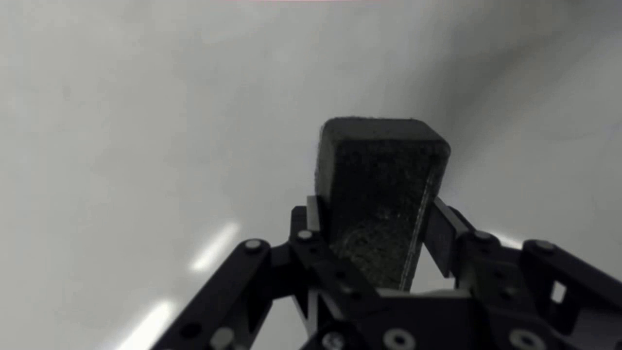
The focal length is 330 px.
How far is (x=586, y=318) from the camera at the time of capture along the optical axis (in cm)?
10.0
